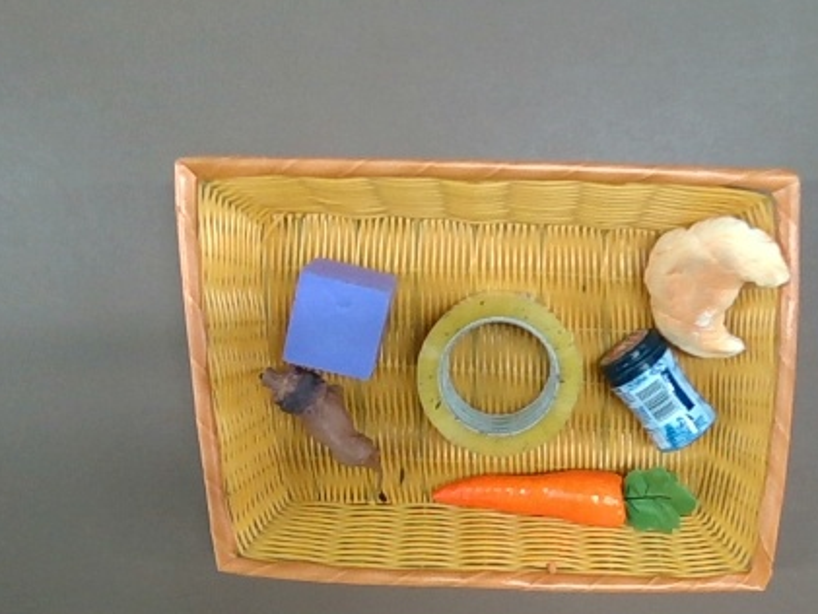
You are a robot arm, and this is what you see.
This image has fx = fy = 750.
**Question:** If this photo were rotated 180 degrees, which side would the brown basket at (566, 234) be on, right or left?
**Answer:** left

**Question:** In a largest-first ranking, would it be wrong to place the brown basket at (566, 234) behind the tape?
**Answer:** yes

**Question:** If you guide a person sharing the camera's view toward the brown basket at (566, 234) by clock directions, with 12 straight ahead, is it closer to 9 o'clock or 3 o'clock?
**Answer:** 3 o'clock

